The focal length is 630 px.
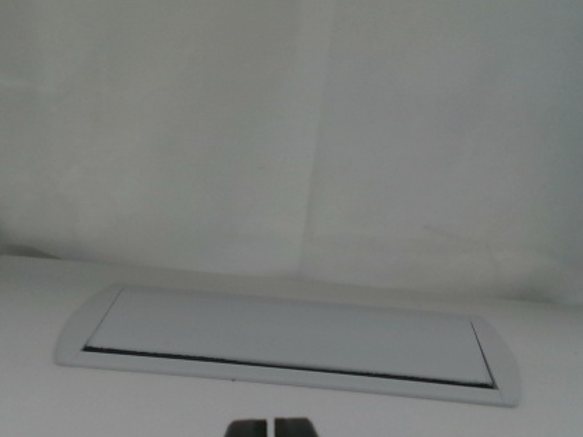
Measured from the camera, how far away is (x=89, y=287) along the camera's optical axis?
54.1 centimetres

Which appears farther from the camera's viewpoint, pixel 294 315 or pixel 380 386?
pixel 294 315

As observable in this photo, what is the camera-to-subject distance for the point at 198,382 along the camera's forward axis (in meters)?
0.424

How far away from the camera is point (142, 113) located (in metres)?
0.526

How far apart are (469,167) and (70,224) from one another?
36.0 cm

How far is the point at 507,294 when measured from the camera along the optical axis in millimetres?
576

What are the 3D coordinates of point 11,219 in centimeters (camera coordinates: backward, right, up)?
(-58.7, -25.9, -0.1)

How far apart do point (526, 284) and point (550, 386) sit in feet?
0.465

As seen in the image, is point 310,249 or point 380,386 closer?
point 380,386

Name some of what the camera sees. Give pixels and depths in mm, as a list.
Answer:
- panel [290, 341]: 476 mm

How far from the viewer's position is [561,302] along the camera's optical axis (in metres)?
0.576

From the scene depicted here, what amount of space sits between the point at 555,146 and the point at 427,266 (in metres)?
0.147

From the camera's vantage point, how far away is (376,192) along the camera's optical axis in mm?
539

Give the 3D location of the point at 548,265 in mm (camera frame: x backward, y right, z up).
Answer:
(-561, 230, -42)

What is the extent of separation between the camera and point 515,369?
460mm

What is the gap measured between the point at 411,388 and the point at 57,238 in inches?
14.00

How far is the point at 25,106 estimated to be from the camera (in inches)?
21.03

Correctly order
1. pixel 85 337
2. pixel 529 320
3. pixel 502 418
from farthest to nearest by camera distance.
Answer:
pixel 529 320 → pixel 85 337 → pixel 502 418
